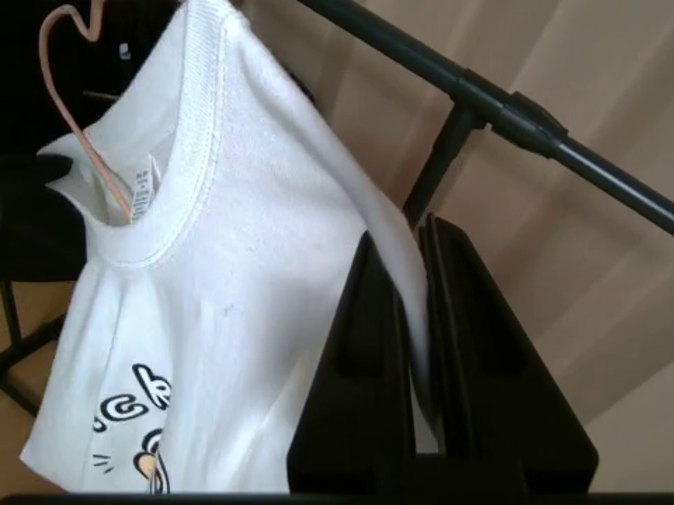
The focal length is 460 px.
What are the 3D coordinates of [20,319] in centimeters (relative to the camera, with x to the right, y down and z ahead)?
(-83.6, 17.8, 127.4)

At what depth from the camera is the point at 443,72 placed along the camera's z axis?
1.067ft

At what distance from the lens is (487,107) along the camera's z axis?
1.041 ft

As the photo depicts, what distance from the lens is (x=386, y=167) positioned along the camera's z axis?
63.5 centimetres

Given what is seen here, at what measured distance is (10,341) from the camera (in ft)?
4.060

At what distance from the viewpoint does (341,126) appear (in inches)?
24.87

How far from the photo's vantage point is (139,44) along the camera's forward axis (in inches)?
20.47

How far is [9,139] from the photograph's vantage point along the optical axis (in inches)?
21.57

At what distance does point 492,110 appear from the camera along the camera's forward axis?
0.316 meters

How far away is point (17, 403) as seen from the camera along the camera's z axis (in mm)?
1165
